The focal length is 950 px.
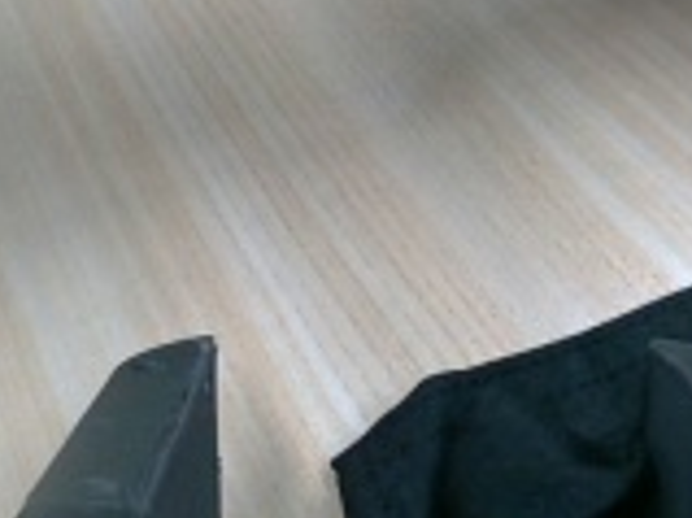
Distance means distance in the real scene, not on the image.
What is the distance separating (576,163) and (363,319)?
0.138 feet

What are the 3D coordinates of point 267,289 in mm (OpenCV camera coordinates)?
(-11, 5, 133)

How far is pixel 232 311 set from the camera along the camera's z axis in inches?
5.17

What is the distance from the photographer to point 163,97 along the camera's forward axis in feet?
0.519

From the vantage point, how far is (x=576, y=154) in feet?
0.478

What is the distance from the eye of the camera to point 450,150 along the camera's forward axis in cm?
14.8

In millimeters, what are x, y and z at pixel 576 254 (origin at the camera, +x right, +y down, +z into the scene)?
(33, 0, 134)

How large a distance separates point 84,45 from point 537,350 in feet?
0.319

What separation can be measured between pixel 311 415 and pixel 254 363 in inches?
0.44

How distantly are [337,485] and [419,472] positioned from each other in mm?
17

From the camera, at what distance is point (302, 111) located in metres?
0.155

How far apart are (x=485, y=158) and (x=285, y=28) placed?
4.5 cm

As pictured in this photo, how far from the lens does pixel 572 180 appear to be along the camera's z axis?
14.2 centimetres

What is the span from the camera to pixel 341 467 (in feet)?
0.366

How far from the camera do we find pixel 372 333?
0.128m

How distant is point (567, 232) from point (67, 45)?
0.092m

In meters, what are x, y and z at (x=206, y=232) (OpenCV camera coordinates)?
(-0.020, -0.004, 0.140)

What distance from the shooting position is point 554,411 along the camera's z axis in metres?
0.100
